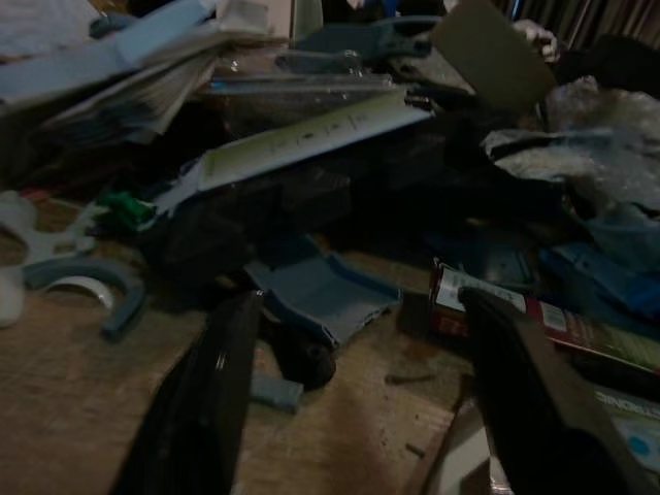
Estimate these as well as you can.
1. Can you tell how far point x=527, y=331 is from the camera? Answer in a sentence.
The image puts point x=527, y=331 at a depth of 8.0 centimeters.
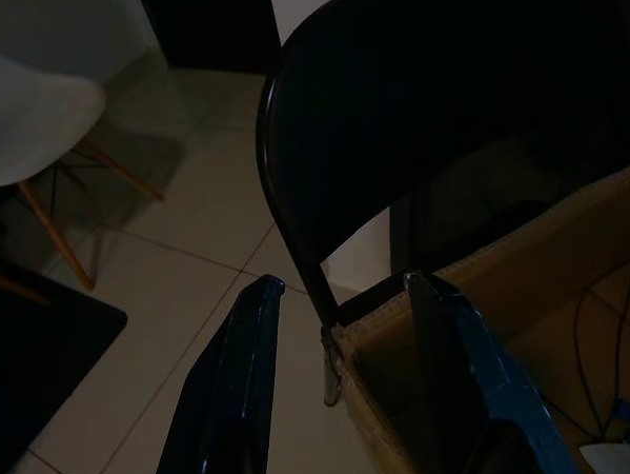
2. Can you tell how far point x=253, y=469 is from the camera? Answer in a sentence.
The image puts point x=253, y=469 at a depth of 7.1 centimeters.
